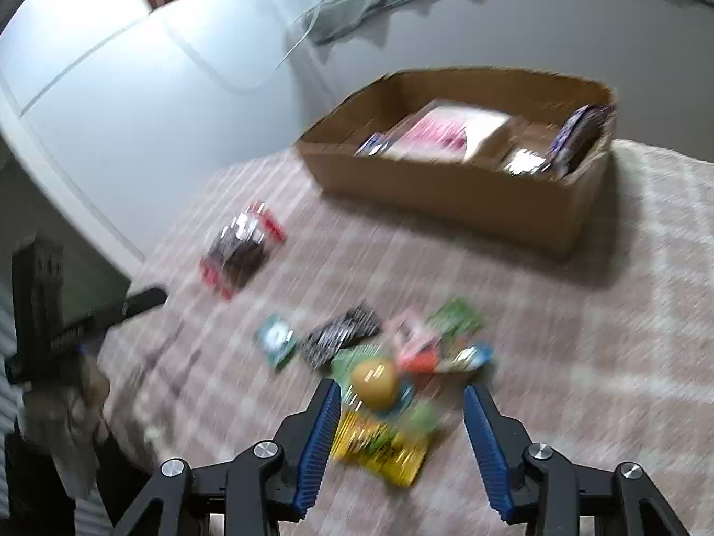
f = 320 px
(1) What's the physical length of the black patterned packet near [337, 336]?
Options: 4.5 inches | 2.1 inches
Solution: 2.1 inches
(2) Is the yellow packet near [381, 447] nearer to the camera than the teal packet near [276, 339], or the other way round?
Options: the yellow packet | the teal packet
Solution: the yellow packet
